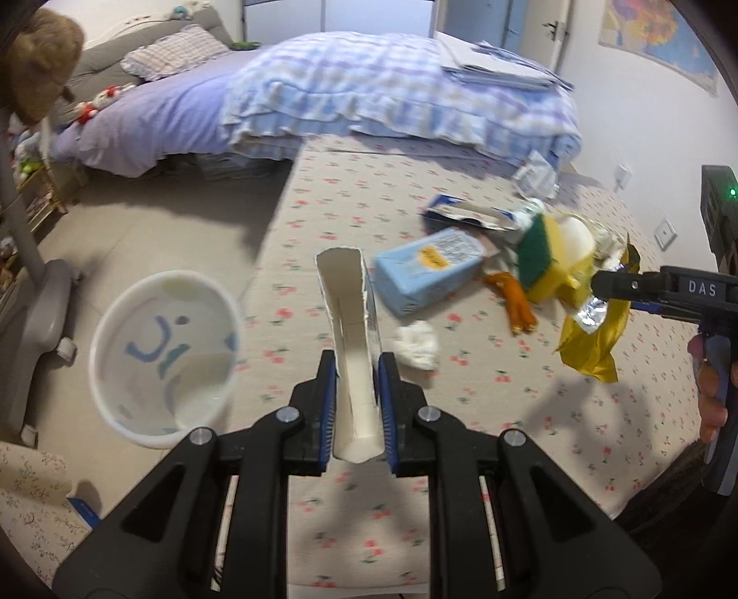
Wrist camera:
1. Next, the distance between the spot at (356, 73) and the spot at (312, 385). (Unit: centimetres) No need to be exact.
About 51 centimetres.
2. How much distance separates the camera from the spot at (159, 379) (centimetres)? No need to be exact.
About 32 centimetres.
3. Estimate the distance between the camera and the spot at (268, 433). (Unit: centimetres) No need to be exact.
About 7 centimetres.
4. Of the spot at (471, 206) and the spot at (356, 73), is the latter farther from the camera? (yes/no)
Yes.
